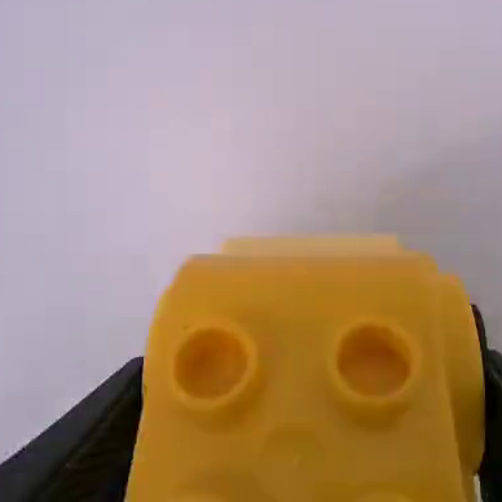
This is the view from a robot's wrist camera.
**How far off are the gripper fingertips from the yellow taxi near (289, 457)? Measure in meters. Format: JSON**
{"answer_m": 0.034}

